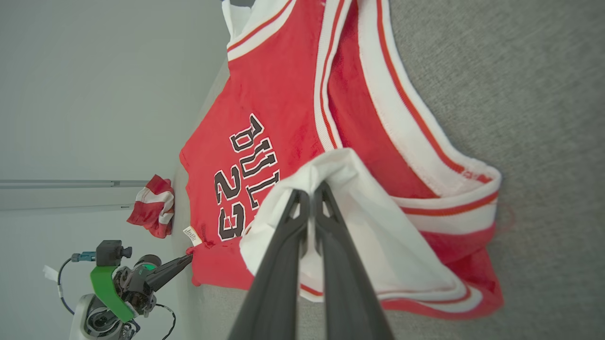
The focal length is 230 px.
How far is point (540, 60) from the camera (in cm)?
8.1
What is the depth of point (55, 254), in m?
0.832
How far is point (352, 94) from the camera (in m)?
0.148
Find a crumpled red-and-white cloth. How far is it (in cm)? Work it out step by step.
Position in the image: (153, 208)
Opposite edges: (147, 229), (168, 179)
Size in the image = √((168 - 147)² + (229 - 179)²) = 54 px
Real size ≈ 13.1 cm
Depth = focal length × real size / size in the image = 230 × 13.1 / 54 = 55.8 cm
